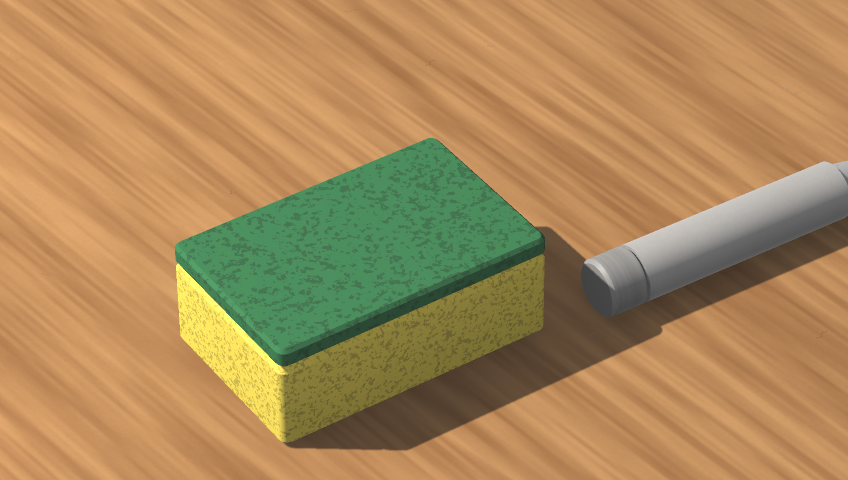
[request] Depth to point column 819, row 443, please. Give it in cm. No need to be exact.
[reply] I'd estimate 96 centimeters.
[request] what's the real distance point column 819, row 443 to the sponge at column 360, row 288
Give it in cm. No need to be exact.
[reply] Looks like 13 centimeters.
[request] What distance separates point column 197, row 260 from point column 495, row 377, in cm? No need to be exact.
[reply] 9 centimeters
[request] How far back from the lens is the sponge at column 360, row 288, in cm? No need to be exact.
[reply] Roughly 96 centimeters.
